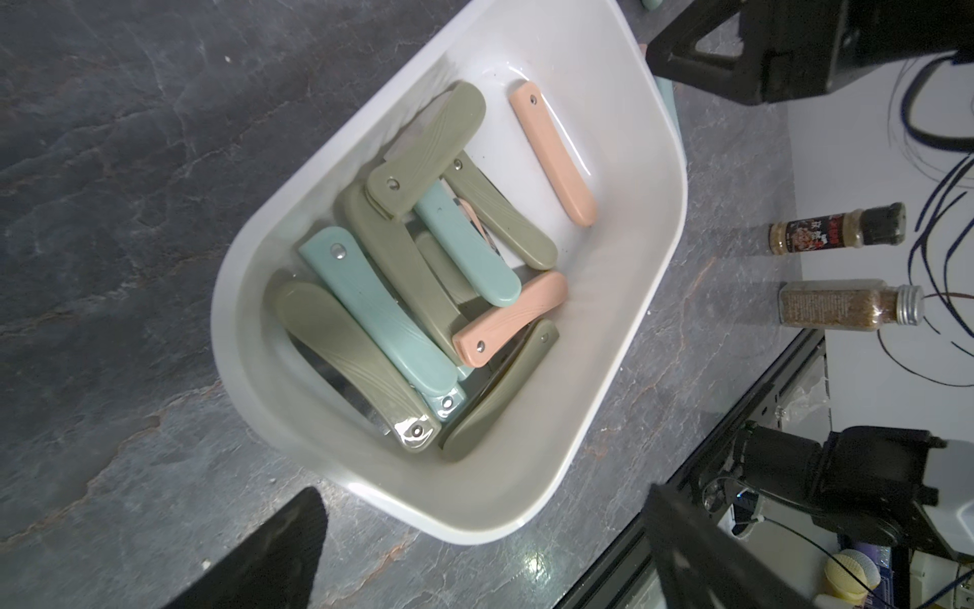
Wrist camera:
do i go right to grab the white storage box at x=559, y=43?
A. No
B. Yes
B
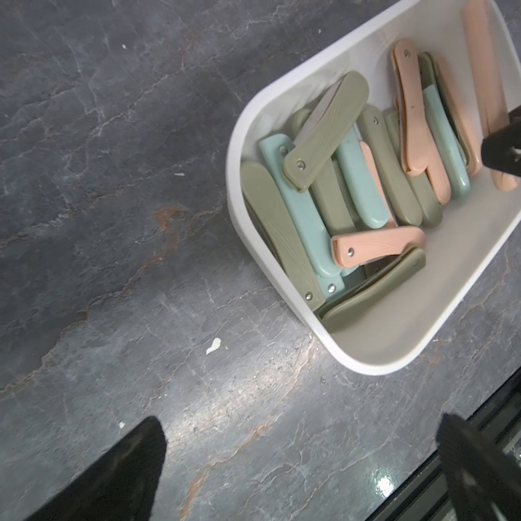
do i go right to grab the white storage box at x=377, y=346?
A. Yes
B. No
A
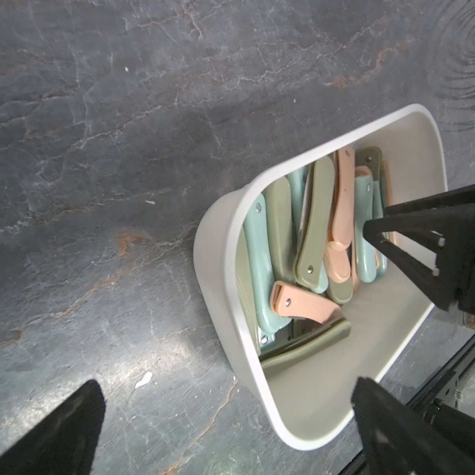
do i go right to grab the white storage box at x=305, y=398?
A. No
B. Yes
B
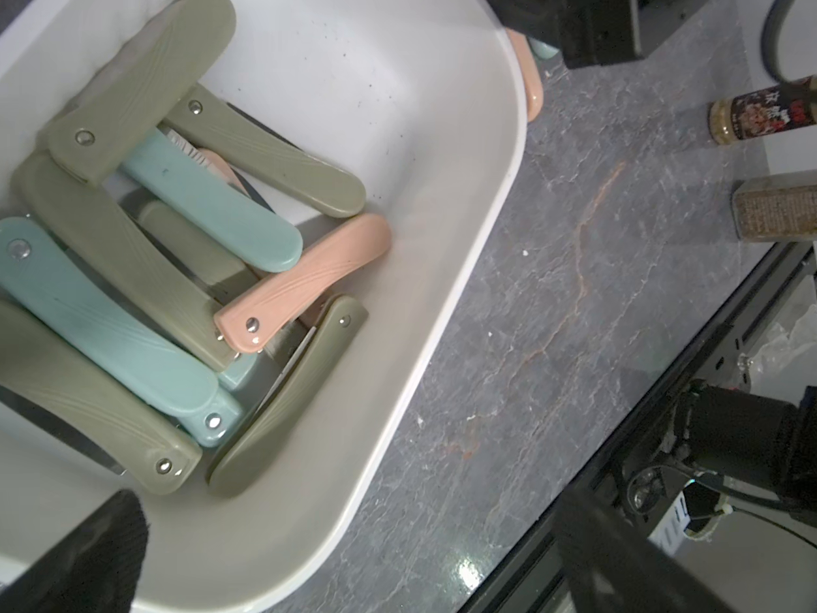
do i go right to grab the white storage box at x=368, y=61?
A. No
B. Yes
B
